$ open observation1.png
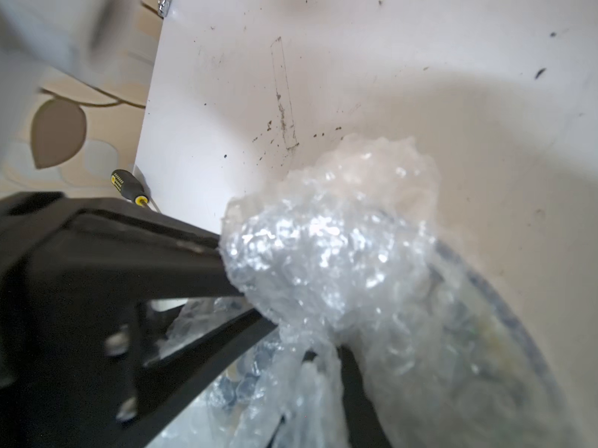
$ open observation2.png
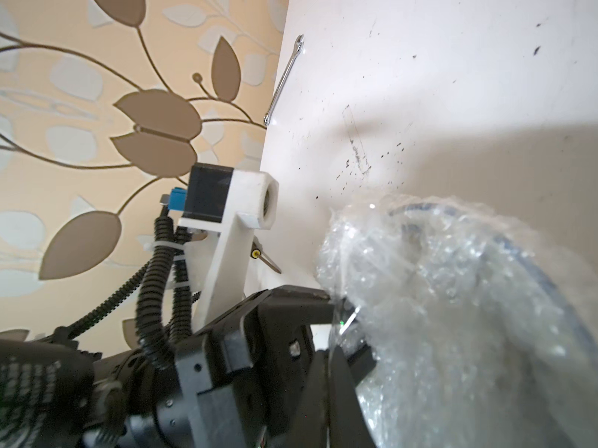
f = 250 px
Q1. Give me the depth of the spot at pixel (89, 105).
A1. 47.7 centimeters

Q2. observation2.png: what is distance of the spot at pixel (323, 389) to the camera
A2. 7.4 centimeters

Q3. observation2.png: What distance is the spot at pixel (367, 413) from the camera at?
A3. 12.8 centimeters

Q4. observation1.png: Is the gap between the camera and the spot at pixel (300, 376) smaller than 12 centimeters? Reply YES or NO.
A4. YES

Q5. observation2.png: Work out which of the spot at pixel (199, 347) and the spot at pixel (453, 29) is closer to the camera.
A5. The spot at pixel (199, 347)

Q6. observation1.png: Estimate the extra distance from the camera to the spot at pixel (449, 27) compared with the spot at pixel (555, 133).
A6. 2.4 centimeters

